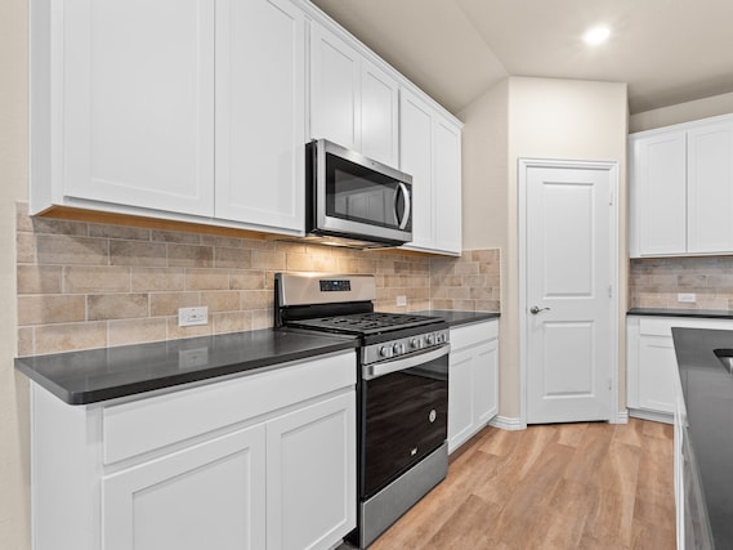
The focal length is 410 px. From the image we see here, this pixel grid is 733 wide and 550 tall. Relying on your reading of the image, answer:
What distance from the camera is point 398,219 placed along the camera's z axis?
2.39 meters

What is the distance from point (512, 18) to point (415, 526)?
2.90 meters

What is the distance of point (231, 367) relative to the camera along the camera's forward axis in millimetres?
1269

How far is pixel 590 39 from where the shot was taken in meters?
2.67

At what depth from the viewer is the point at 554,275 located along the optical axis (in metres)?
3.18

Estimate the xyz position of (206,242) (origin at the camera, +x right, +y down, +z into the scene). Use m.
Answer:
(-0.71, -0.14, 1.86)

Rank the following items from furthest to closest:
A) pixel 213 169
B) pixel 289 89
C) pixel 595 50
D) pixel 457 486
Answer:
pixel 595 50
pixel 457 486
pixel 289 89
pixel 213 169

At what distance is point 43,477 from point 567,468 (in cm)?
256

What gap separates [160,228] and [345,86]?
3.81 ft

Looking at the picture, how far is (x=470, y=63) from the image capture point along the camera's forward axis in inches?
116

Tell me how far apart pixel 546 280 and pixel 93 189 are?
2.95 metres

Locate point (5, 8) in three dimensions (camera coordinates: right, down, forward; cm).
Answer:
(-115, -85, 137)

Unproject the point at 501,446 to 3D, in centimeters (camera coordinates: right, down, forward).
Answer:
(94, 119, 283)

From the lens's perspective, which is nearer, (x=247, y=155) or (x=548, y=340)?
(x=247, y=155)

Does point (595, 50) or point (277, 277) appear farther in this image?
point (595, 50)

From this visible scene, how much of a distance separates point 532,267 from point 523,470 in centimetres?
148

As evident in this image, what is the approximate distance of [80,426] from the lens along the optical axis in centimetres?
101

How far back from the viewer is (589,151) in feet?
10.5

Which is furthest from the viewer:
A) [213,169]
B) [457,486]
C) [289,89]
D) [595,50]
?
[595,50]

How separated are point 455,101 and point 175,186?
8.44 ft

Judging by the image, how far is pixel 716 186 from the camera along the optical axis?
314 centimetres

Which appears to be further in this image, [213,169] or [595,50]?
[595,50]

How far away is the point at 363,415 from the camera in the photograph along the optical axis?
5.80 ft
